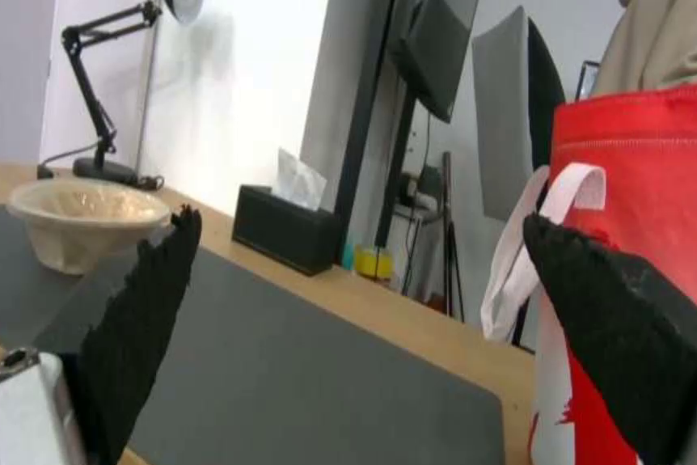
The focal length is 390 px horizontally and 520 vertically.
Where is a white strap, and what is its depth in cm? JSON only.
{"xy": [580, 185], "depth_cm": 24.3}
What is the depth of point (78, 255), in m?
0.497
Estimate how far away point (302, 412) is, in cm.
40.4
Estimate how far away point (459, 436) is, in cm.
45.3
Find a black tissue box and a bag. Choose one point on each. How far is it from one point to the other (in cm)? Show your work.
Black tissue box: at (297, 235), depth ≈ 80.4 cm
Bag: at (634, 181), depth ≈ 22.9 cm
Offset in the image plane ≈ 25.4 cm
Depth offset = 80.4 − 22.9 = 57.5 cm
Straight-line distance = √(offset in the image plane² + depth offset²) = √(25.4² + 57.5²) = 62.9 cm
